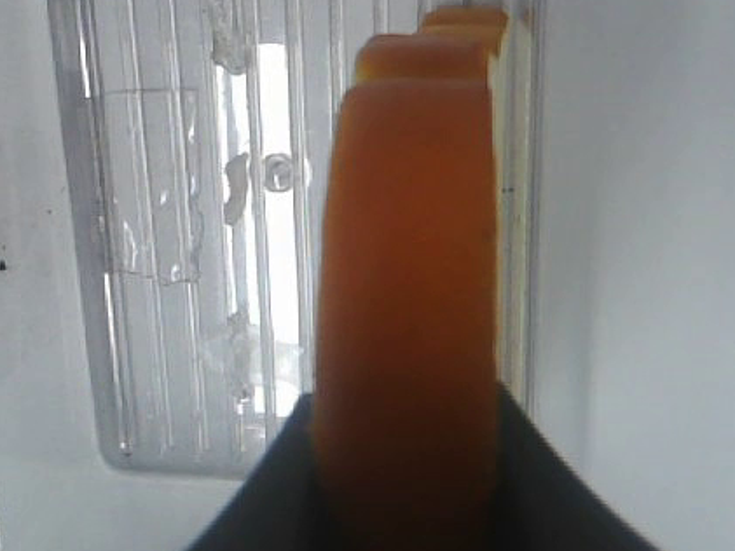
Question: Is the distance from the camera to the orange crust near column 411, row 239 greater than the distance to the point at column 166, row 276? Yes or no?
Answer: No.

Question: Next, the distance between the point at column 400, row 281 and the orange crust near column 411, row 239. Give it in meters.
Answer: Close to 0.004 m.

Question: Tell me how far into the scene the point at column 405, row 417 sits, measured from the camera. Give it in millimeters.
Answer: 83 mm from the camera.

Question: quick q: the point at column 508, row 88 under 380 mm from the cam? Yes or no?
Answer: Yes.

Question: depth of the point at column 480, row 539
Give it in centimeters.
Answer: 8.5 cm, roughly.

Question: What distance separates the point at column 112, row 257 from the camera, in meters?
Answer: Estimated at 0.243 m.

